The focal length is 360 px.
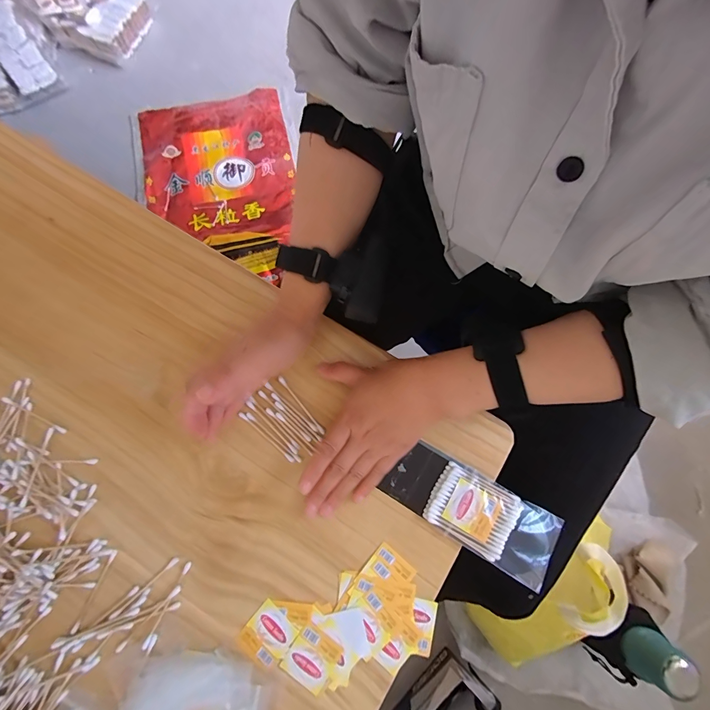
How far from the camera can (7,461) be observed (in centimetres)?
34.2

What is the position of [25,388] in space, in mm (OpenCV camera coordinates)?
(-333, 34, 362)

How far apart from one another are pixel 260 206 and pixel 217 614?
37.30 inches

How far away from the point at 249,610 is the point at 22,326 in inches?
14.53

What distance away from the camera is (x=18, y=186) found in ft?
1.384

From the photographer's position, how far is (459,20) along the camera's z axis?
0.162m

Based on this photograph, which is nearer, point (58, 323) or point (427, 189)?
point (427, 189)

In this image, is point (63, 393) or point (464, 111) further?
point (63, 393)

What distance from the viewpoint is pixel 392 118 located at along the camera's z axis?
0.267 meters

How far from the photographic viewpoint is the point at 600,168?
182mm

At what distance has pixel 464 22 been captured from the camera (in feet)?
0.530

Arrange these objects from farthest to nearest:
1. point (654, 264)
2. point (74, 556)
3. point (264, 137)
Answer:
point (264, 137) → point (74, 556) → point (654, 264)

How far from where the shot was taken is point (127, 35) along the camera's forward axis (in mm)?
1076

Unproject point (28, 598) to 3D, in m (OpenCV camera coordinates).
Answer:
(-0.285, 0.213, 0.313)

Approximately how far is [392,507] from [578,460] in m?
0.189

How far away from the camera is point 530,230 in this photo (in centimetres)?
21.4

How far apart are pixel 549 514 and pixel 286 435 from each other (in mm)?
258

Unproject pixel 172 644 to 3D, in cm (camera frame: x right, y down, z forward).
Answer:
(-15.8, 25.0, 30.9)

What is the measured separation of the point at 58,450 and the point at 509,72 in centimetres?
45.6

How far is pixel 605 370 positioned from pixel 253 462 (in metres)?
0.299

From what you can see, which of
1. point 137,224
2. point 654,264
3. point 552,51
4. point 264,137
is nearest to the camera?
point 552,51

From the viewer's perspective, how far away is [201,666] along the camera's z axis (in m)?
0.291

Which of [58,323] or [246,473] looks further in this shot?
[58,323]
